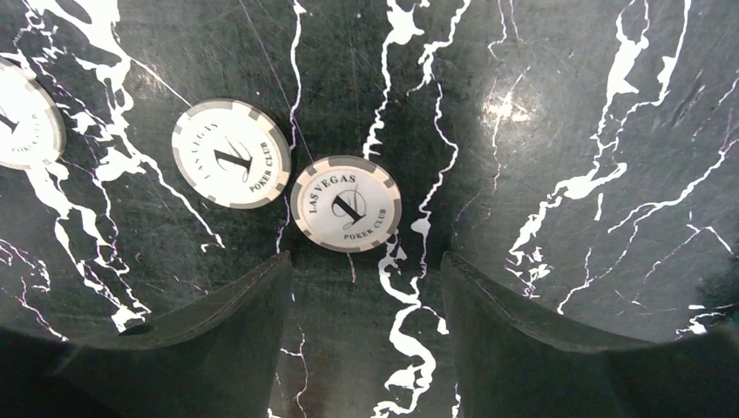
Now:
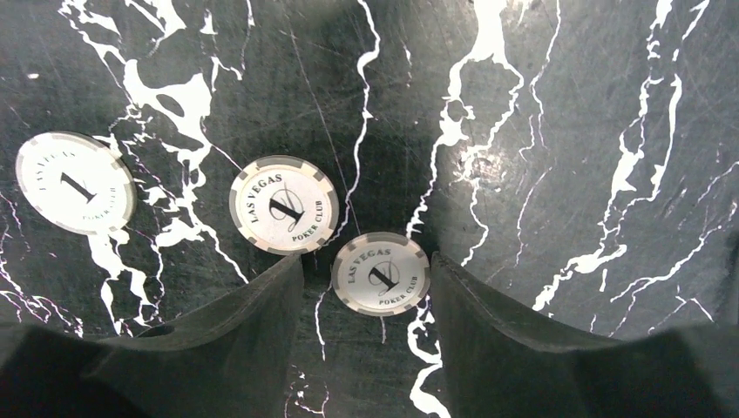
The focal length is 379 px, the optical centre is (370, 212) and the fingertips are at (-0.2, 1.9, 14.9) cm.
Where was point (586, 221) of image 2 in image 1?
[577, 135]
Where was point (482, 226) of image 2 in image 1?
[450, 145]
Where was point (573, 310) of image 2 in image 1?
[564, 243]
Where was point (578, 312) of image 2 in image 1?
[569, 245]
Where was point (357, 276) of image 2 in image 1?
[319, 206]
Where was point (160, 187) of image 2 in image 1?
[87, 113]
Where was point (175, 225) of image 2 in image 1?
[112, 156]
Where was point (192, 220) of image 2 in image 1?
[128, 150]
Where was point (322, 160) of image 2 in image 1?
[256, 71]
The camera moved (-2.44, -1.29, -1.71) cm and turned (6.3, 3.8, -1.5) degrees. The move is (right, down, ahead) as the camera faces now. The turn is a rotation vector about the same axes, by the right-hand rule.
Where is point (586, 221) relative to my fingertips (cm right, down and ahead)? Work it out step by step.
In image 1: (577, 135)
Lens distortion: small
With the camera's turn undone = (577, 135) rotated by (-6.3, -3.8, 1.5) degrees = (544, 184)
Disparity in x = 544 - 586 = -42 px
Pixels from centre = 544 - 370 = 174 px
Depth = (focal length * move right - pixels from centre * move ahead) / disparity = (379 * (-2.44) - 174 * (-1.71)) / (-42) = (-924.76 - (-297.54)) / (-42) = -627.22 / (-42) = 14.9 cm
Right of the camera = (x - centre x) * depth / focal length = (586 - 370) * 14.9 / 379 = 8.5 cm
Down from the camera = (y - centre y) * depth / focal length = (221 - 212) * 14.9 / 379 = 0.4 cm
Offset = (right, down, depth) - fingertips = (8.5, 0.4, 14.9) - (-0.2, 1.9, 14.9) = (8.7, -1.5, 0.0) cm
Between the fingers? no
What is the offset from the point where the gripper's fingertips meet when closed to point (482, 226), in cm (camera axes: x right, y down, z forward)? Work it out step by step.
In image 1: (450, 145)
Lens distortion: small
With the camera's turn undone = (450, 145) rotated by (-6.3, -3.8, 1.5) degrees = (424, 190)
Disparity in x = 424 - 482 = -58 px
Pixels from centre = 424 - 370 = 54 px
Depth = (focal length * move right - pixels from centre * move ahead) / disparity = (379 * (-2.44) - 54 * (-1.71)) / (-58) = (-924.76 - (-92.34)) / (-58) = -832.42 / (-58) = 14.4 cm
Right of the camera = (x - centre x) * depth / focal length = (482 - 370) * 14.4 / 379 = 4.3 cm
Down from the camera = (y - centre y) * depth / focal length = (226 - 212) * 14.4 / 379 = 0.5 cm
Offset = (right, down, depth) - fingertips = (4.3, 0.5, 14.4) - (-0.2, 1.9, 14.9) = (4.5, -1.4, -0.5) cm
Between the fingers? maybe
